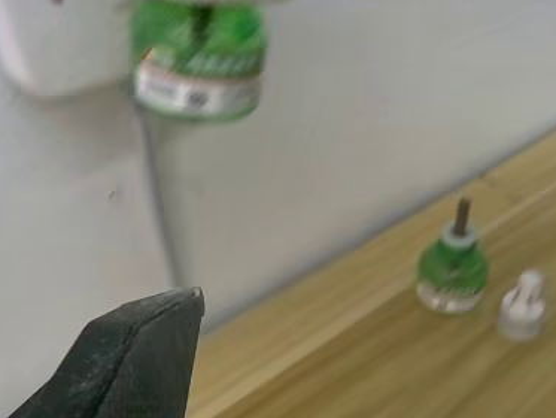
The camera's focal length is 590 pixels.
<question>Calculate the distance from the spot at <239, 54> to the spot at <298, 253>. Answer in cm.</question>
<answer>23.6 cm</answer>
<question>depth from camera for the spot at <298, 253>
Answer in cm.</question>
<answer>41.3 cm</answer>
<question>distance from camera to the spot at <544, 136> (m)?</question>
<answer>0.531 m</answer>
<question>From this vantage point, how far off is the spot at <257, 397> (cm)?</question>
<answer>33.4 cm</answer>
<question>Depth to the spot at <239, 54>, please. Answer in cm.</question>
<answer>19.3 cm</answer>
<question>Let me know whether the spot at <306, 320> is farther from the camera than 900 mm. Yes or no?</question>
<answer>no</answer>
